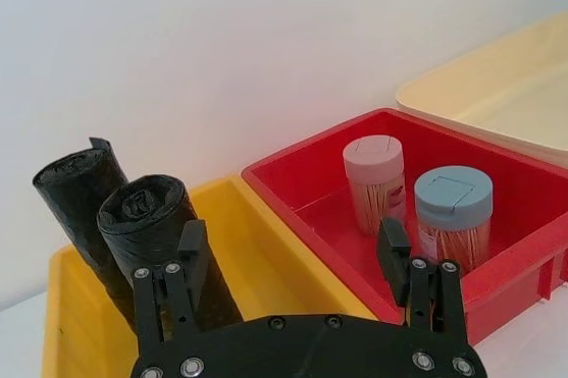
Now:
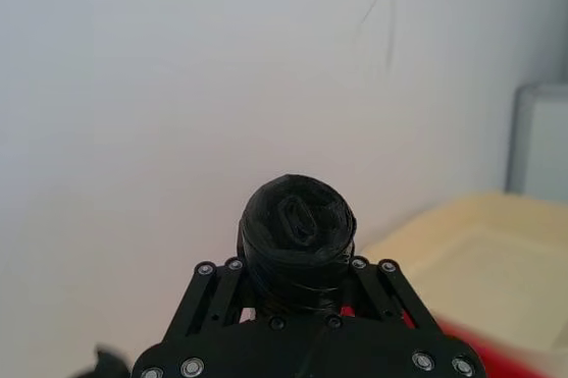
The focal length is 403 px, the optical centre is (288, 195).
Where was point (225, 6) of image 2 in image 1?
out of view
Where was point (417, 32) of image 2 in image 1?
out of view
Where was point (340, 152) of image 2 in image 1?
[348, 20]
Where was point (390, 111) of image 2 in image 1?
out of view
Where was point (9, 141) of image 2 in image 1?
out of view
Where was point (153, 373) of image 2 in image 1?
on the gripper
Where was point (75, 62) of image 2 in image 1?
out of view
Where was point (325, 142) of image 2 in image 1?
[328, 9]
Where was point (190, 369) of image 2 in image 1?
on the gripper
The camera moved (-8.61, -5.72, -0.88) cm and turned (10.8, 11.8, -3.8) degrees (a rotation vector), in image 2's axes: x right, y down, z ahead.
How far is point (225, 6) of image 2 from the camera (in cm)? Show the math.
In image 1: out of view, so can't triangulate
Estimated depth ≈ 36.4 cm
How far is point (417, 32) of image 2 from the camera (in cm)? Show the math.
In image 1: out of view, so can't triangulate
Estimated depth ≈ 53.7 cm
